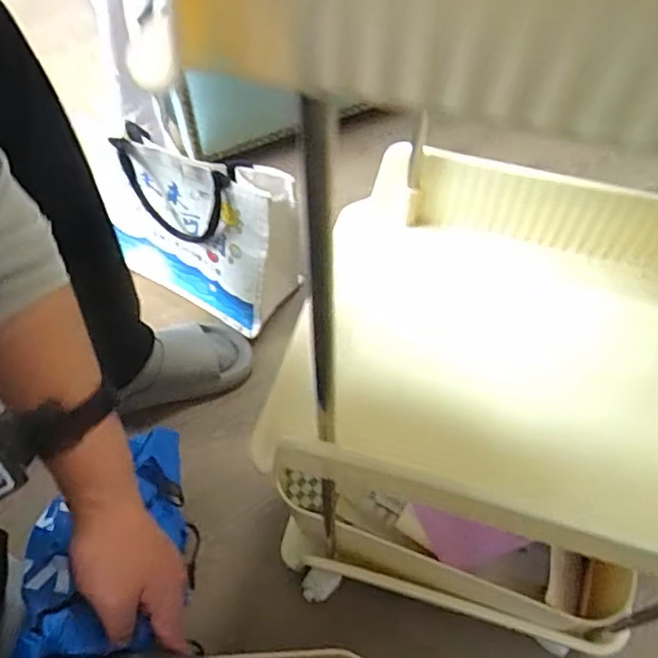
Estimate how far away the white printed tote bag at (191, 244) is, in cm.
91.7
